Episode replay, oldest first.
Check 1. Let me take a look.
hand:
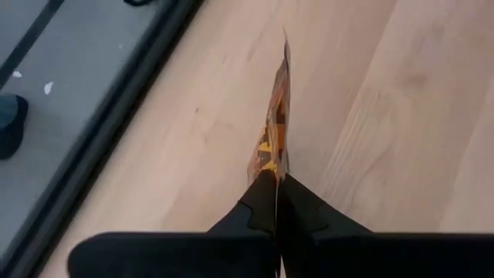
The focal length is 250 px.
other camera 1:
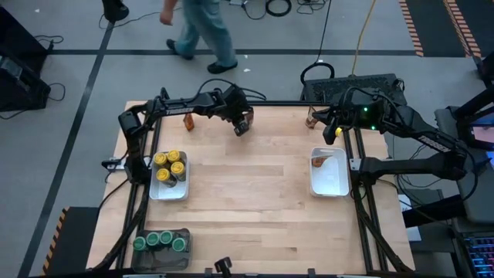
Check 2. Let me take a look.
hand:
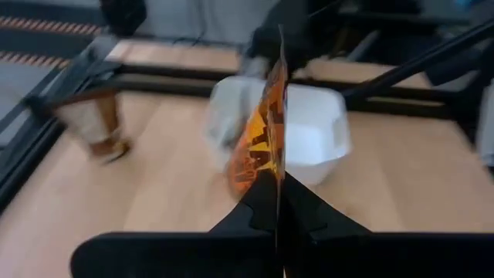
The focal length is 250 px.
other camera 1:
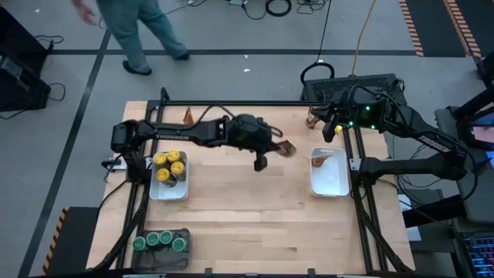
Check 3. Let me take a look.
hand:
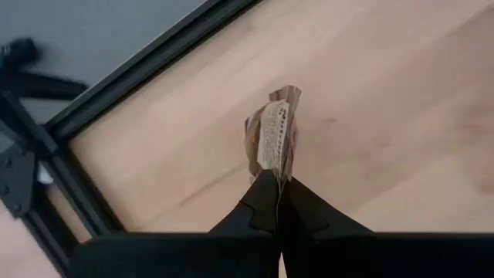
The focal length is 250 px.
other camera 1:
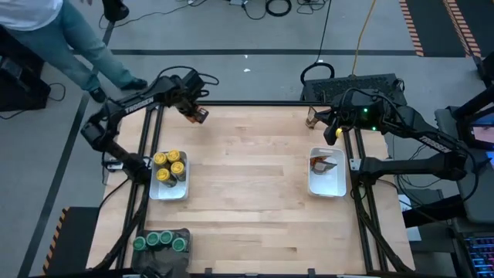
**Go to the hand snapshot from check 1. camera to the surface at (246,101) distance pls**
~0.205 m

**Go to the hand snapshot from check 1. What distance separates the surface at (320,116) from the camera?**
~0.202 m

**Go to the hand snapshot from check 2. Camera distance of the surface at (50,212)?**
~0.325 m

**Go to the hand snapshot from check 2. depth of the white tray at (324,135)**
~0.428 m

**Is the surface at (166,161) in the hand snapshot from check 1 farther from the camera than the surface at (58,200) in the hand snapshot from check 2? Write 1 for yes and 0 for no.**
0

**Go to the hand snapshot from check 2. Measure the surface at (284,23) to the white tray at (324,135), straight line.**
~0.194 m

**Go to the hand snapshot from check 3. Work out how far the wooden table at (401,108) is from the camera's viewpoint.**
~0.216 m

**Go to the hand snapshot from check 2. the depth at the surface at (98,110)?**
~0.326 m

